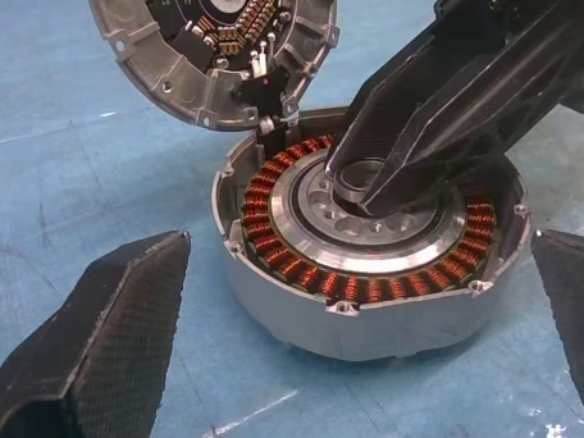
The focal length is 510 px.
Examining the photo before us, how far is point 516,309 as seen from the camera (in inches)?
6.53

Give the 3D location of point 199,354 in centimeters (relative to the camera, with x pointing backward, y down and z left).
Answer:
(-15.2, 4.0, 2.8)

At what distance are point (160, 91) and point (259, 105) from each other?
1.38 inches

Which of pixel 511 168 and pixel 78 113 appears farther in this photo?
pixel 78 113

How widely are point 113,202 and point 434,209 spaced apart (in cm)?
12.4

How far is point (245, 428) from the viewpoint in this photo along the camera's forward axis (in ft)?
0.446

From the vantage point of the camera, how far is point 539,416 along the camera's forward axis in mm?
139

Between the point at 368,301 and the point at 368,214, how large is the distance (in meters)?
0.029

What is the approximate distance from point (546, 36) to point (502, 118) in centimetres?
2.3

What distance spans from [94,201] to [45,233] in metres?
0.022

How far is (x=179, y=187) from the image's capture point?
206 millimetres

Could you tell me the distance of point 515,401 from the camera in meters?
0.142

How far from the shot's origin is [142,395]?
8.1cm

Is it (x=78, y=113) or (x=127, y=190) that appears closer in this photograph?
(x=127, y=190)

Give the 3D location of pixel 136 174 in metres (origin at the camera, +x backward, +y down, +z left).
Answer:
(-0.212, -0.019, 0.066)

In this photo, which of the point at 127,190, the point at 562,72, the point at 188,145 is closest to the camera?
the point at 562,72

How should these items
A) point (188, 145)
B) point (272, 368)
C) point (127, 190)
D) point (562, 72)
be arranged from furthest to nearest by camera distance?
point (188, 145), point (127, 190), point (272, 368), point (562, 72)

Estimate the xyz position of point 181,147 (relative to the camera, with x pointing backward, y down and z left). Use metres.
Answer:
(-0.225, -0.032, 0.050)

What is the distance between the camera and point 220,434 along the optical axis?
135 millimetres

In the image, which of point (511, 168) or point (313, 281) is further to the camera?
point (511, 168)

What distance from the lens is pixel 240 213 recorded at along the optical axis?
16.0 centimetres

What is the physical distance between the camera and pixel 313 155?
170 millimetres

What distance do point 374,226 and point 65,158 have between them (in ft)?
0.484
